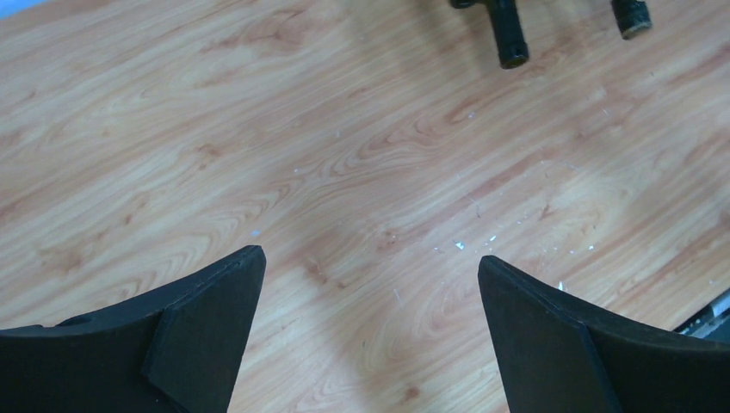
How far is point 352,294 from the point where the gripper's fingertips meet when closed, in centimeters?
27.7

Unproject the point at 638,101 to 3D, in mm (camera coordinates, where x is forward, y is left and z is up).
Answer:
(484, -351, 144)

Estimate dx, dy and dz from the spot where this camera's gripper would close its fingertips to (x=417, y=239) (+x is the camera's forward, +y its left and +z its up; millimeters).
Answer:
(281, -54, -15)

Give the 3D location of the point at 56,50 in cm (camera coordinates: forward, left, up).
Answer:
(41.0, 35.2, 17.9)

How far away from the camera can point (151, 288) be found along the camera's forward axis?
39.3 cm

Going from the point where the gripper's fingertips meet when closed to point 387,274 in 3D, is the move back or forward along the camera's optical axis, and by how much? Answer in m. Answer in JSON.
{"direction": "forward", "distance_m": 0.272}

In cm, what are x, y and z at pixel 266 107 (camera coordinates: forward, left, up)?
(42.9, 12.2, 11.8)

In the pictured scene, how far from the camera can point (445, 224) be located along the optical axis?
1.430ft

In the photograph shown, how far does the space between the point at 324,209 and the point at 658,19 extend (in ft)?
1.71

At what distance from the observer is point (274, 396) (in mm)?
393

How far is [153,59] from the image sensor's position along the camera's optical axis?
42.1 cm

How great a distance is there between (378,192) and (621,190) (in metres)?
0.31

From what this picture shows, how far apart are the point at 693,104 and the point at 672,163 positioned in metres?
0.09

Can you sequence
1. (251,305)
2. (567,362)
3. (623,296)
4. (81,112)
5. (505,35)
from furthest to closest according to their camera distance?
1. (623,296)
2. (81,112)
3. (505,35)
4. (251,305)
5. (567,362)

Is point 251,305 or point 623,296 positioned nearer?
point 251,305

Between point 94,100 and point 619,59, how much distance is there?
2.123 ft

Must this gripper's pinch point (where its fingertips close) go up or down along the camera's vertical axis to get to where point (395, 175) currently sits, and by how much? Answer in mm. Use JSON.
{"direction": "up", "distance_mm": 60}

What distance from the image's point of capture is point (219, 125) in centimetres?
42.1

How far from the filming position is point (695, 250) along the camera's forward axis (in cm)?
46.7

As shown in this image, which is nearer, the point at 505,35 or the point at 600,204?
the point at 505,35

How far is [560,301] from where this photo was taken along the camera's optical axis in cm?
9.3

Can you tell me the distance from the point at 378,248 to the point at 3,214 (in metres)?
0.40

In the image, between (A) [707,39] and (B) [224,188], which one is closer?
(B) [224,188]

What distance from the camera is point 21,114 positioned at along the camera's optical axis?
0.40 m

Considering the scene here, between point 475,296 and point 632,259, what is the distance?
20.8 cm

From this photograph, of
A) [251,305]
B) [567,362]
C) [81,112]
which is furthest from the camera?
[81,112]

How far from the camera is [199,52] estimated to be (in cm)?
42.8
